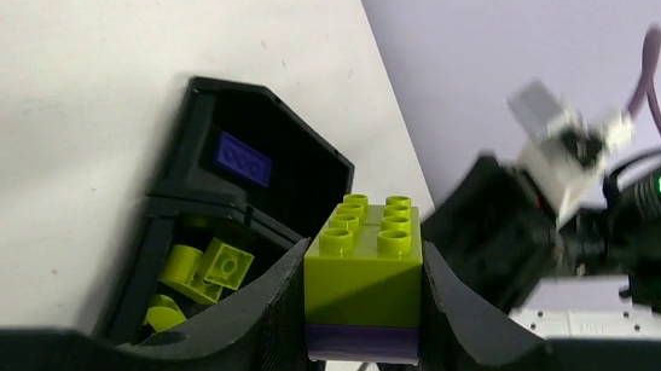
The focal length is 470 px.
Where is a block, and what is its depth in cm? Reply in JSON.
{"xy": [364, 260], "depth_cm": 12.0}
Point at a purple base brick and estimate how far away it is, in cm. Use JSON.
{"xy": [329, 342], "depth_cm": 12.3}
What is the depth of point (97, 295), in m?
0.335
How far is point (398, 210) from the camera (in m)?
0.163
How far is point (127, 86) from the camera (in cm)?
38.6
